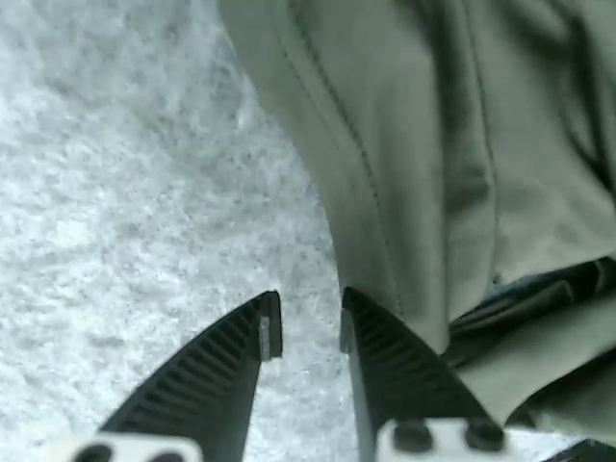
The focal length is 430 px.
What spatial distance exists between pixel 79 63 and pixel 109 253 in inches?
2.31

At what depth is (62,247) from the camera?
5.41 inches

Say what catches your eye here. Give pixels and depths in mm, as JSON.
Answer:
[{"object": "dark shirt", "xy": [452, 163], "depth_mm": 121}]

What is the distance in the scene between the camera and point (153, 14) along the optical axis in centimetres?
10.3

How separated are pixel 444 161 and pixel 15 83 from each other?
112 millimetres

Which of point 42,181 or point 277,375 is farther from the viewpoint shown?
point 277,375

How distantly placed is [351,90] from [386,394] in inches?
2.85

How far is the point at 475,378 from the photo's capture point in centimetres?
15.6

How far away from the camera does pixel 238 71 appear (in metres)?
0.111

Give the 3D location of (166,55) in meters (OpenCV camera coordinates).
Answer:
(-0.034, -0.044, 0.108)

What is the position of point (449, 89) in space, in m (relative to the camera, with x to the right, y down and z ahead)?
(0.036, -0.036, 0.111)

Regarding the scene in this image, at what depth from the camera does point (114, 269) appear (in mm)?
143

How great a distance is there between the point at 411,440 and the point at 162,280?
0.101m

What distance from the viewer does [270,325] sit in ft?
0.401

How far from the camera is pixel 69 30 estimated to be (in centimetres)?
10.3

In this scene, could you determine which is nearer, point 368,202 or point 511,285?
point 368,202

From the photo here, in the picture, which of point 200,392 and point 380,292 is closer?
point 200,392

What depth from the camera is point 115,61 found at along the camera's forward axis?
0.108 meters
